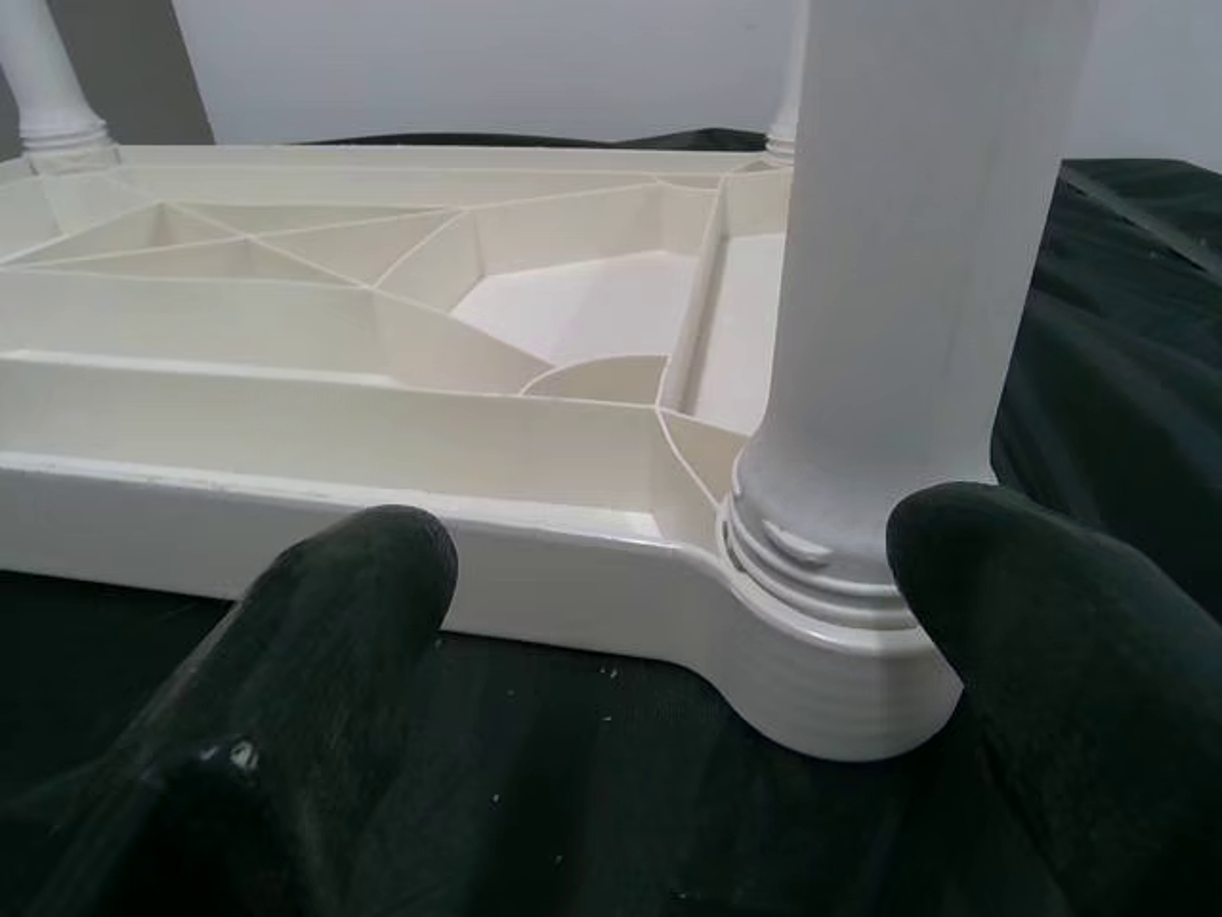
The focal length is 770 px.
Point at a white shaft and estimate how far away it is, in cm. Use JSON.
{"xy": [940, 100], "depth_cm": 8.8}
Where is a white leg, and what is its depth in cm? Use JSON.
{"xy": [62, 128], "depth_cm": 43.6}
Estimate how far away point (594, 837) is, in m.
0.125
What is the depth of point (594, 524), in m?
0.144
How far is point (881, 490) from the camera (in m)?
0.115
